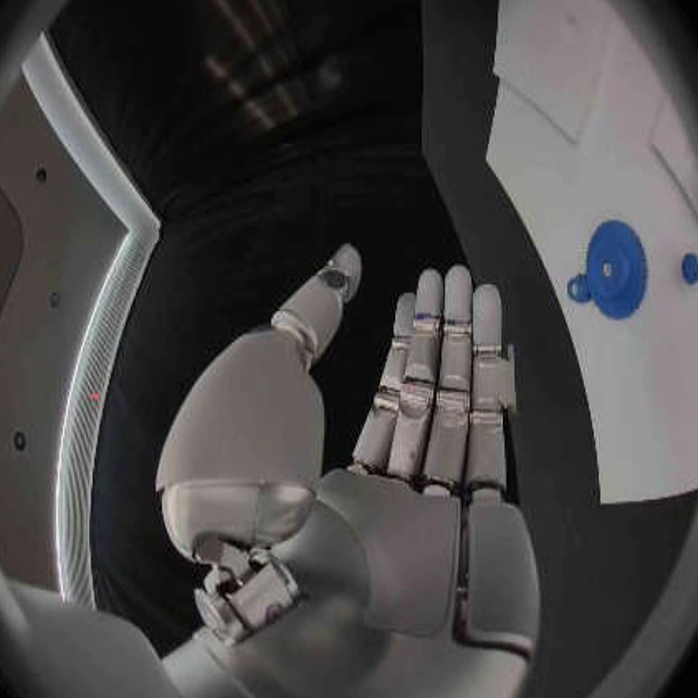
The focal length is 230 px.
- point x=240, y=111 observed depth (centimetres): 77
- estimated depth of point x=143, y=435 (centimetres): 71
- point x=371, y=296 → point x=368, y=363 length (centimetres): 18
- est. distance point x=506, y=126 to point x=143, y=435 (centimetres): 134
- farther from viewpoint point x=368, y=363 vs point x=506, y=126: point x=368, y=363
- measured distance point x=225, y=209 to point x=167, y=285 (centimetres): 45
